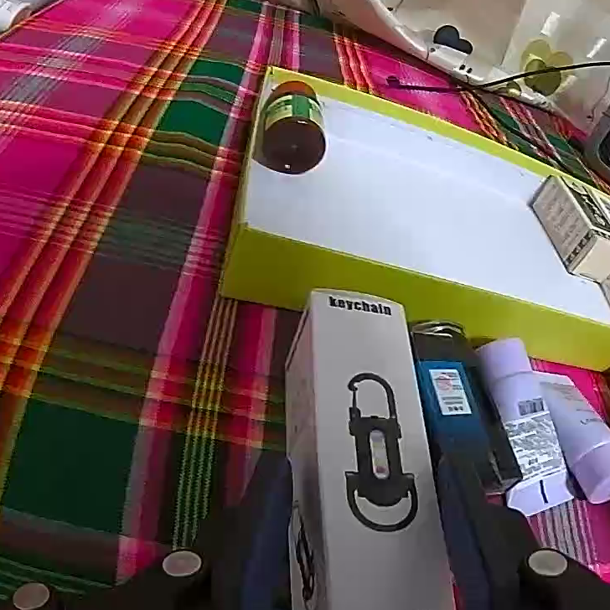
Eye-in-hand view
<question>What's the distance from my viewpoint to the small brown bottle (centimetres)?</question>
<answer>22.8 centimetres</answer>
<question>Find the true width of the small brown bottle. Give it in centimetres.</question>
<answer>3.0 centimetres</answer>
